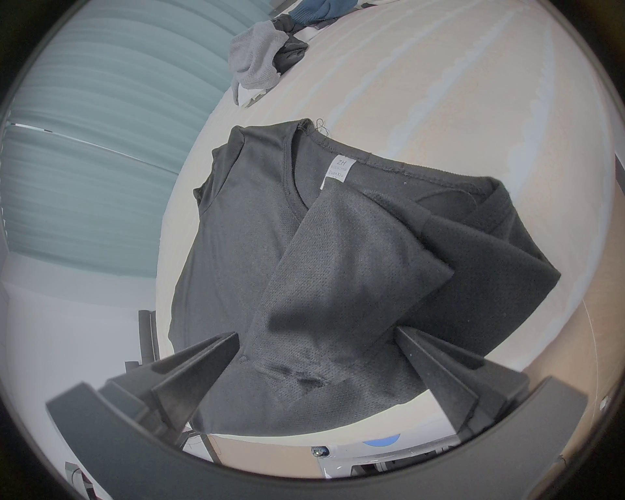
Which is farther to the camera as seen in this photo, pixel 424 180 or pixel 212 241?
pixel 212 241

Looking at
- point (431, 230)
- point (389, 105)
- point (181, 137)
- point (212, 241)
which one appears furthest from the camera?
point (181, 137)

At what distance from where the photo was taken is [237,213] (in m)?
0.203

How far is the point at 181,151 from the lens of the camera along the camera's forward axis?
1102 millimetres

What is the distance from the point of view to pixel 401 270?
3.19 inches

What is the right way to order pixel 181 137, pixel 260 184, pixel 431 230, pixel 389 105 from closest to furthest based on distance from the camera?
pixel 431 230, pixel 389 105, pixel 260 184, pixel 181 137

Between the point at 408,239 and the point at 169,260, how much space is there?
0.760 m

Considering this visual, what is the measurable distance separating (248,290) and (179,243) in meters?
0.440

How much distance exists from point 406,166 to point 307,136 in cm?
10.8

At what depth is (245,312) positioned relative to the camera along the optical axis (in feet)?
0.521

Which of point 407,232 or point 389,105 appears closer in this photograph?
point 407,232

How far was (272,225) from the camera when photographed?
0.155 m

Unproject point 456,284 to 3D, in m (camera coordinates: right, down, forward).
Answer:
(0.072, 0.017, 0.067)

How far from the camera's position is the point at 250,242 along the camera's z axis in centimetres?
17.3

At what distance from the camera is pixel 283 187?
15.5 centimetres

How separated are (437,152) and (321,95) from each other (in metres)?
0.160

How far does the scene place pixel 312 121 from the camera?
0.157 metres

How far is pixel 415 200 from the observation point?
0.086 meters

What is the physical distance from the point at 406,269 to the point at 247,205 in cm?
17.8

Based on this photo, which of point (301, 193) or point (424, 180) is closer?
point (424, 180)

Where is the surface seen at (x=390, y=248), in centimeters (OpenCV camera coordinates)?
(4.2, -0.1, 8.5)

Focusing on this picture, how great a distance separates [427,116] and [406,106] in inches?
0.84

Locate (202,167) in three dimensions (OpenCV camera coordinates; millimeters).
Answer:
(-342, -258, 438)
